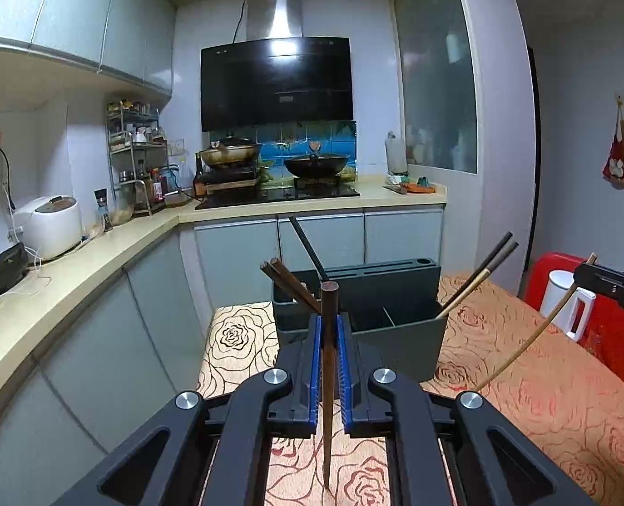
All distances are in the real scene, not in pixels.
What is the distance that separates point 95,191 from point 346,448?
1240 millimetres

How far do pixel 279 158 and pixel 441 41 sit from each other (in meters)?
1.103

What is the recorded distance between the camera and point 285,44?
1.231 m

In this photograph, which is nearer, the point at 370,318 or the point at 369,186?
the point at 370,318

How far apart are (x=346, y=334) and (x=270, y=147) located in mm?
1605

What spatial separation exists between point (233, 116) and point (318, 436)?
59.72 inches

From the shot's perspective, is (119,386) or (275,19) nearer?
(119,386)

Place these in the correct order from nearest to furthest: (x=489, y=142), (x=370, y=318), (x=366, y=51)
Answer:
1. (x=370, y=318)
2. (x=489, y=142)
3. (x=366, y=51)

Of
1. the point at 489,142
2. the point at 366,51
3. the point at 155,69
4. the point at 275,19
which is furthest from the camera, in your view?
the point at 366,51

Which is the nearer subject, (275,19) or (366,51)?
(275,19)

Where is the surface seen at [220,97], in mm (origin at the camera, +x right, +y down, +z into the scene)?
(-514, -853, 1314)

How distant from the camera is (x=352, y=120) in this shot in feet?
4.999

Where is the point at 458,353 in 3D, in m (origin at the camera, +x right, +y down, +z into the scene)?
(0.238, 0.165, 0.390)

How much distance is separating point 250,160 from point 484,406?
1379 millimetres

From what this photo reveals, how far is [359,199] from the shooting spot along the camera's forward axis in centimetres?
115.1

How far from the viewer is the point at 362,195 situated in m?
1.216

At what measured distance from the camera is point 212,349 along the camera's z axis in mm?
453

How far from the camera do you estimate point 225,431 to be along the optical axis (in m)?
0.056

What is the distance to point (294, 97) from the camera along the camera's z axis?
135.8cm

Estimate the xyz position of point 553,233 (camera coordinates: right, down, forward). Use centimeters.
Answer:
(194.4, -16.0, 163.0)

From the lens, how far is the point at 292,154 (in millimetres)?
1578

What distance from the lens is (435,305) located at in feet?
1.144

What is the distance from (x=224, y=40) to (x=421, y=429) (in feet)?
6.168
